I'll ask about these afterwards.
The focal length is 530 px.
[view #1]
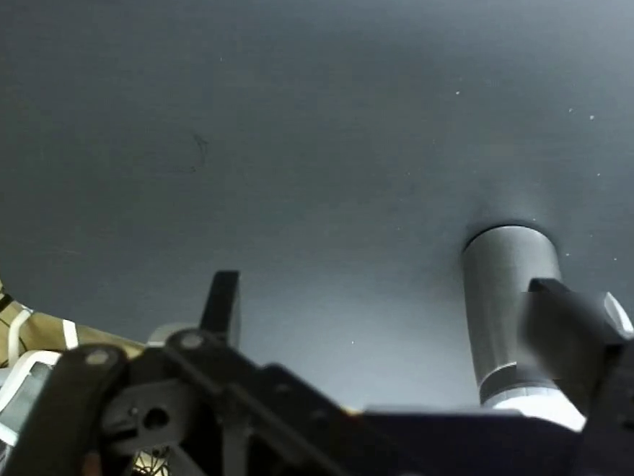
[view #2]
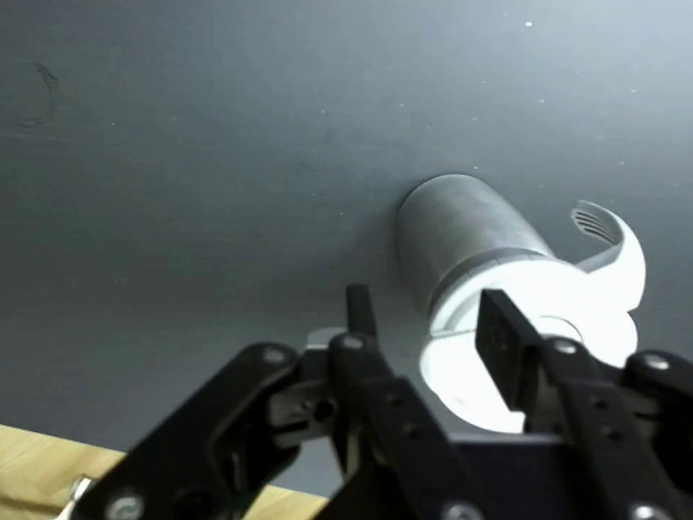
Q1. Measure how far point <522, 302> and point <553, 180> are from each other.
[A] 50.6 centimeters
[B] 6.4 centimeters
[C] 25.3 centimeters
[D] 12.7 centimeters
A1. [C] 25.3 centimeters

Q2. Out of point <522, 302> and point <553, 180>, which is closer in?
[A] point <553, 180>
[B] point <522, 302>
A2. [B] point <522, 302>

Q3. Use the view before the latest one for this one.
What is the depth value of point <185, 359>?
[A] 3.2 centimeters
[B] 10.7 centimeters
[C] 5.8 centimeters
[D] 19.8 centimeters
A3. [B] 10.7 centimeters

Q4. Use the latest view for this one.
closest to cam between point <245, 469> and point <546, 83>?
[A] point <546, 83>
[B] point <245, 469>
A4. [B] point <245, 469>

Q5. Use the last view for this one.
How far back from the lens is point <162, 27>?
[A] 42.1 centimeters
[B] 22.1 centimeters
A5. [A] 42.1 centimeters

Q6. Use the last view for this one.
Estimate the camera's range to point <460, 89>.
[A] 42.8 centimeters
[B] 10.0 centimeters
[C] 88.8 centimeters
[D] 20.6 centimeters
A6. [A] 42.8 centimeters

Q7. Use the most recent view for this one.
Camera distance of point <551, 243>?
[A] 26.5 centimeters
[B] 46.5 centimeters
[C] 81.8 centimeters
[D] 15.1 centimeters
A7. [B] 46.5 centimeters

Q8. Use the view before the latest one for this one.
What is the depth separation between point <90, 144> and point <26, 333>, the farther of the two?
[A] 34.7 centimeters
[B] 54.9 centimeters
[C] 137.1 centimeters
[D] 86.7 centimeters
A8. [C] 137.1 centimeters

